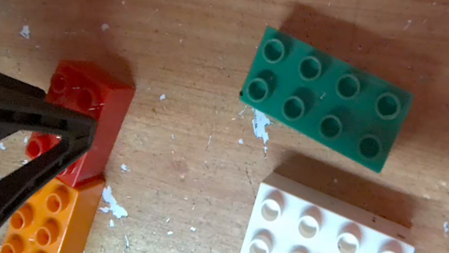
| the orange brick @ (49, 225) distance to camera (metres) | 0.19 |
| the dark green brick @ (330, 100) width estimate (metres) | 0.03 |
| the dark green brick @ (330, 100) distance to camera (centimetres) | 15 |
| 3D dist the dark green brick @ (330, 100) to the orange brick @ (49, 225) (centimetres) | 15 |
